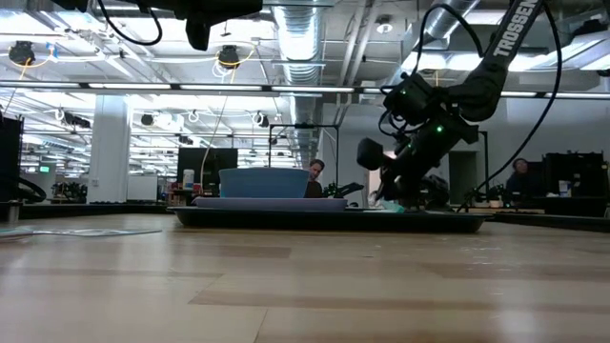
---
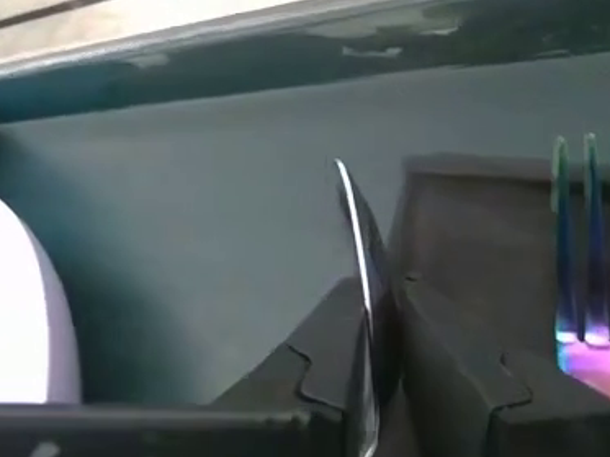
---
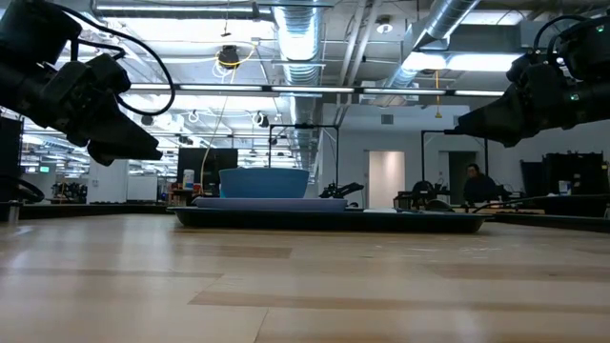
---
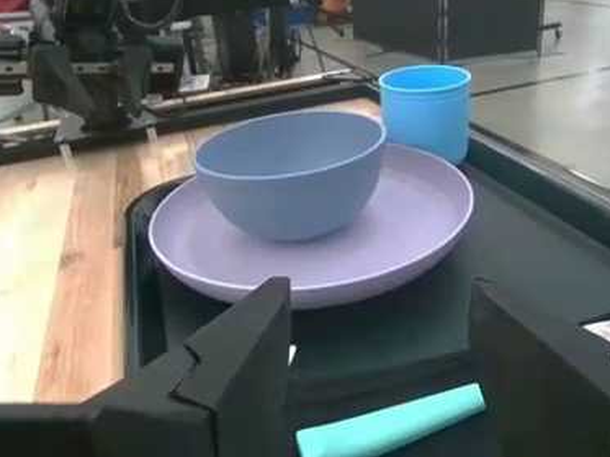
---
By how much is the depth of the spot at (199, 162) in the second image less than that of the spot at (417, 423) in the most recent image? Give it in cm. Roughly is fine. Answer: 4
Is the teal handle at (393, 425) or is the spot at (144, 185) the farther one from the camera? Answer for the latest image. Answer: spot at (144, 185)
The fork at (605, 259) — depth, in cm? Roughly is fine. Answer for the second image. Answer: 12
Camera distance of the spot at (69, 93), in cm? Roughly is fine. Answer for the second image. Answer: 27
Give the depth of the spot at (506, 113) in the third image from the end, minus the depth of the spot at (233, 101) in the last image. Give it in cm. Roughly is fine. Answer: -62
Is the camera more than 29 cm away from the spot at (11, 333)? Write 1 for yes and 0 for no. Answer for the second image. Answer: 0
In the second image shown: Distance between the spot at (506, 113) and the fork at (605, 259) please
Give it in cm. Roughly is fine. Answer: 6
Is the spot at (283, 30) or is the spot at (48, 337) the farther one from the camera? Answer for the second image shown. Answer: spot at (283, 30)
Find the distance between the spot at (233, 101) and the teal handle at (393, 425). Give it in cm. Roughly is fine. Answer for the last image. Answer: 61
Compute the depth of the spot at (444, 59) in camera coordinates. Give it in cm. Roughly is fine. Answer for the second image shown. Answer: 18
